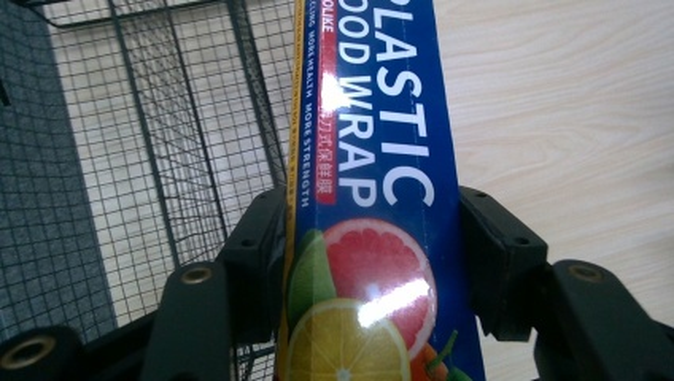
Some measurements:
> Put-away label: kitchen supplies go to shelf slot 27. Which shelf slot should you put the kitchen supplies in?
The kitchen supplies should go in shelf slot 27.
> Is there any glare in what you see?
Yes, bright light is reflecting off the shiny front of the box.
> Quick one: depth of the plastic wrap box at (374,207)?
8.5 cm, roughly.
> Camera distance of the spot at pixel (544,199)?
39.0 cm.
> How far do you reckon the plastic wrap box at (374,207) is from the spot at pixel (550,121)?
Around 39.8 cm, point to point.
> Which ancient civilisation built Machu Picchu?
Machu Picchu was built by the Inca.
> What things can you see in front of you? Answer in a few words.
Food wrap box, wire basket, gripper fingers, wood-grain surface
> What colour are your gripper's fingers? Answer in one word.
Black
